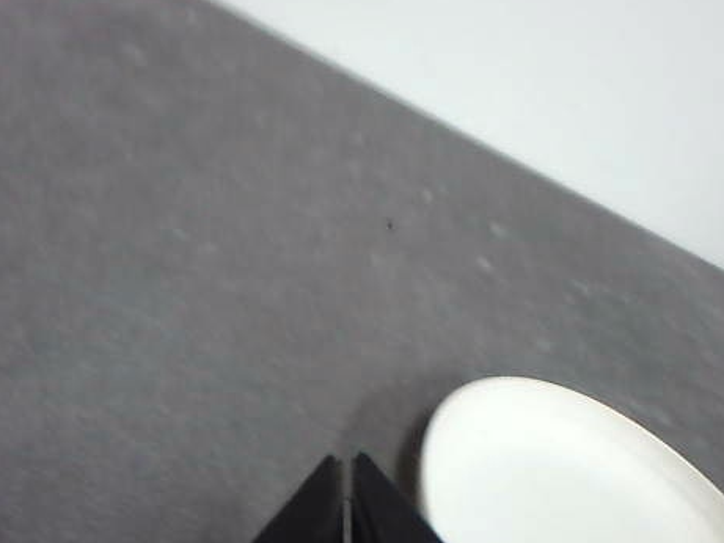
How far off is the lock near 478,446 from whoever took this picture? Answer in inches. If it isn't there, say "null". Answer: null
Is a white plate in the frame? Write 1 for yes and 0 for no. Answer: 1
